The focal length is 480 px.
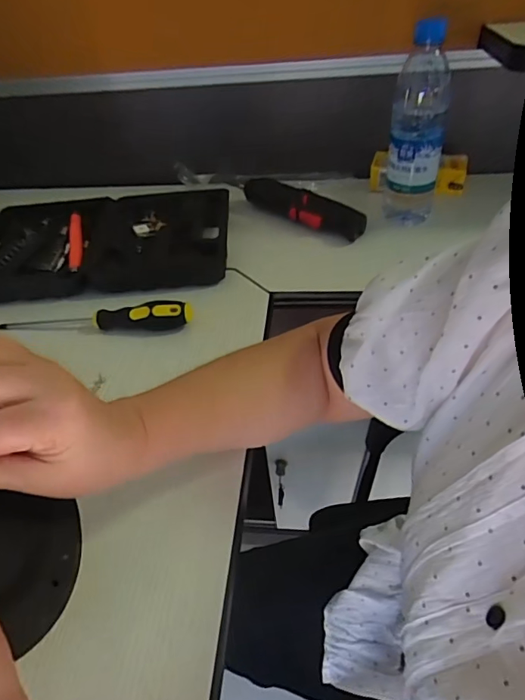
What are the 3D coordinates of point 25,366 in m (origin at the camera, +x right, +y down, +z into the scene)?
(-0.124, 0.008, 0.249)

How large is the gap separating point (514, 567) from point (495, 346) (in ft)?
0.387

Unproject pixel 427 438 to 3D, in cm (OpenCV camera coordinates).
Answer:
(11.5, 6.2, 33.1)

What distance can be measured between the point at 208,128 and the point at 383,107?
263 millimetres

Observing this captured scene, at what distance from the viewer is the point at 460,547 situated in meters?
0.263

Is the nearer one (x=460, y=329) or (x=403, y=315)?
(x=460, y=329)

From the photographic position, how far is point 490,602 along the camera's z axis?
250 millimetres

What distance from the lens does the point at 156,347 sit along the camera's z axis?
0.511 m

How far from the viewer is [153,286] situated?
57.2 cm

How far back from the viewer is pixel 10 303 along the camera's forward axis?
576mm

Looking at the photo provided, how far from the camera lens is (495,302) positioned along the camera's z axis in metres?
0.264

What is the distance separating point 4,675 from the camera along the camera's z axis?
0.192 meters

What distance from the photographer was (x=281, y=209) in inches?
26.34

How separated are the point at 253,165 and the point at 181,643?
68.7 cm

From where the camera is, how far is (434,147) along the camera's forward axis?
563mm

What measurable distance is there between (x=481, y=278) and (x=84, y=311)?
0.425m

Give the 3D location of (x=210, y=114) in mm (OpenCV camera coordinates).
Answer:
(-78, -355, 720)

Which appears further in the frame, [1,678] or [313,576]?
[313,576]

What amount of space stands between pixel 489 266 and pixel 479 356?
0.174 ft

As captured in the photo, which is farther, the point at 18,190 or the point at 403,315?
the point at 18,190

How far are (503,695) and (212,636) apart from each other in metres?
0.169

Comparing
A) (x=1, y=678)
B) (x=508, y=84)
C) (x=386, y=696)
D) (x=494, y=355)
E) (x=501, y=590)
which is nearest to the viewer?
(x=1, y=678)

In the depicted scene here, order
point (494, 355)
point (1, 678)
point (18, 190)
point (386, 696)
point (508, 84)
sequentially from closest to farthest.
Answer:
point (1, 678)
point (494, 355)
point (386, 696)
point (508, 84)
point (18, 190)
